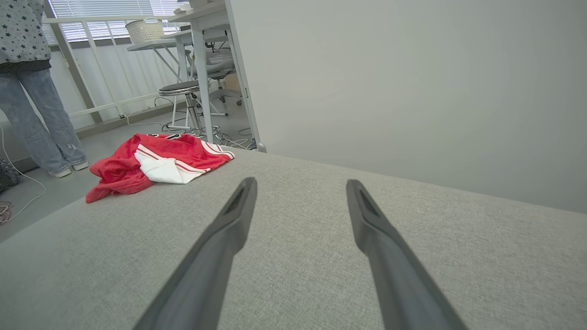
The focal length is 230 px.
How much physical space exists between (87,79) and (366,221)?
3420mm

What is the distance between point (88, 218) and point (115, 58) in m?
3.091

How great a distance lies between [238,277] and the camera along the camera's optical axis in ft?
0.725

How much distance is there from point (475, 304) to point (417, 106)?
41.7 cm

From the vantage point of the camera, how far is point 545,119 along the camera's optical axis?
369mm

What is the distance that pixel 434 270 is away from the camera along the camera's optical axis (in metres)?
0.203

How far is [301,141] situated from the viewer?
2.456 ft

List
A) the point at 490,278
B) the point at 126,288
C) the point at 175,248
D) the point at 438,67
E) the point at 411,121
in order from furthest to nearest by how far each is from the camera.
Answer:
the point at 411,121 → the point at 438,67 → the point at 175,248 → the point at 126,288 → the point at 490,278

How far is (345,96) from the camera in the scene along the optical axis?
583 millimetres

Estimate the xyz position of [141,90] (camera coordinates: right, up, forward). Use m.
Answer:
(-1.935, 0.946, 2.807)

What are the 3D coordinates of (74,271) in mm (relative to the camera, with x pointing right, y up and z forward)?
(-273, -132, 265)

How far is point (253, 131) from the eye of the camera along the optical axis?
34.14 inches

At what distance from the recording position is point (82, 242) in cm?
30.8

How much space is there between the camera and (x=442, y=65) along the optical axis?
1.403ft

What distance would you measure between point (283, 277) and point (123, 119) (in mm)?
3314

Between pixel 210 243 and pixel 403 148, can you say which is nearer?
pixel 210 243

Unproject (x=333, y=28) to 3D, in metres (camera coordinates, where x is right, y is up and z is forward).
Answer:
(0.094, 0.322, 0.522)

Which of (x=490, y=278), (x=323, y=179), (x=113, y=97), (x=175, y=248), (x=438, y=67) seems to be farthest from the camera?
(x=113, y=97)

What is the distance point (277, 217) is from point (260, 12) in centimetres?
60.1

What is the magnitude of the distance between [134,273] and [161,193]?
0.170m

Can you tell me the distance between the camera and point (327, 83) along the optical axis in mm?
597

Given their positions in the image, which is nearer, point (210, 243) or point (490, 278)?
point (210, 243)

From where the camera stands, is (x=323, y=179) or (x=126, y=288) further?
(x=323, y=179)
